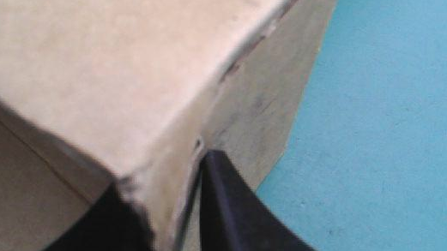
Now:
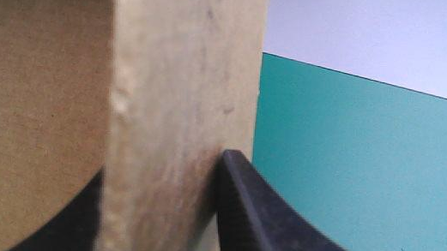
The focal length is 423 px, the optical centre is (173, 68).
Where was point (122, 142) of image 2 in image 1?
moved
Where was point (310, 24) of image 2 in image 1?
out of view
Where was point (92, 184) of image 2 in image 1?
on the gripper
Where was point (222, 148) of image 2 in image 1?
moved
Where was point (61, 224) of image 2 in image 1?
on the gripper
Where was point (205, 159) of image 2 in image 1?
moved
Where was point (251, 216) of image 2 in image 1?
on the gripper
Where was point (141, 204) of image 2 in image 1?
moved
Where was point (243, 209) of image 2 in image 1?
on the gripper
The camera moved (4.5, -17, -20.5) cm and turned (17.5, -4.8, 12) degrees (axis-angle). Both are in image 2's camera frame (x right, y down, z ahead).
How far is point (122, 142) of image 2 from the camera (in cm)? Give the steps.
Same point in image 1: it moved, so can't triangulate
Depth by eye ≈ 6.8 cm
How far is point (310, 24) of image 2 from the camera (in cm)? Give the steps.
Same point in image 1: out of view, so can't triangulate
Depth by eye ≈ 172.0 cm
